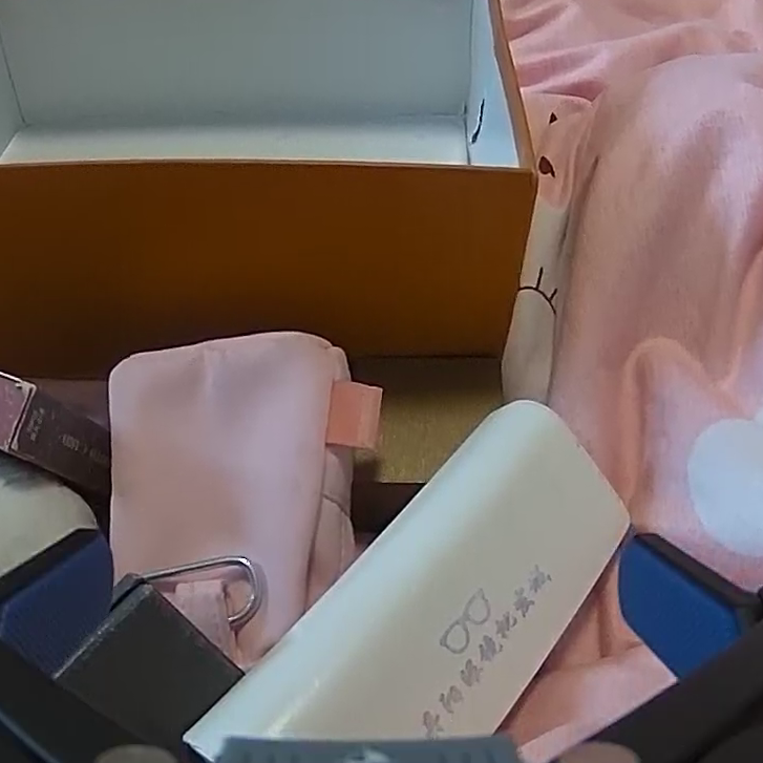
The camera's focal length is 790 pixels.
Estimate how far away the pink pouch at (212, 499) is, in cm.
27.6
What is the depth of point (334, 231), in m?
0.266
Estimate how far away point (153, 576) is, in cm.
24.5
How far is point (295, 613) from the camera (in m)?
0.239
